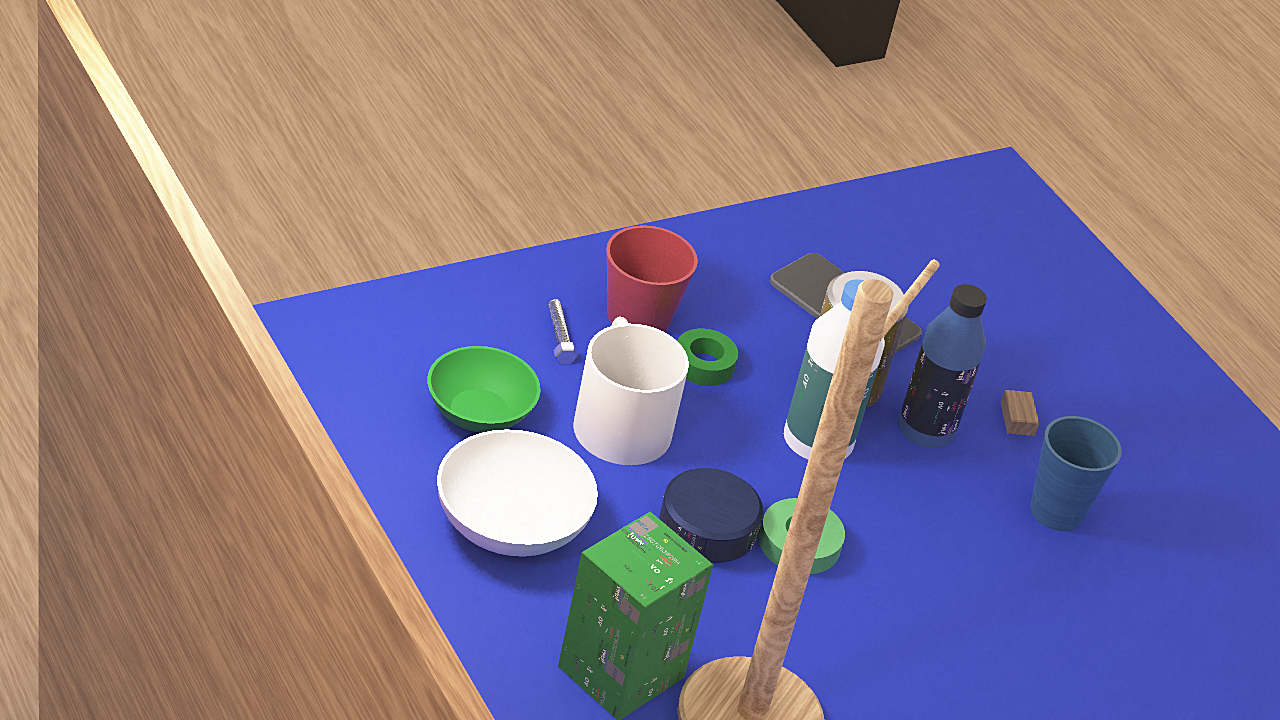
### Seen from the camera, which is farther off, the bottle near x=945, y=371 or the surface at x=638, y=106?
the surface at x=638, y=106

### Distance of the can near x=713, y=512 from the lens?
about 6.7 feet

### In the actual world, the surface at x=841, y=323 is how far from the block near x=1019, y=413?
about 0.8 feet

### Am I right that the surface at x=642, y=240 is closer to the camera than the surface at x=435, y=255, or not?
yes

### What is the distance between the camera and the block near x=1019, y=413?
about 7.4 feet

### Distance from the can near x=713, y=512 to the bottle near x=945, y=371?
about 0.8 feet

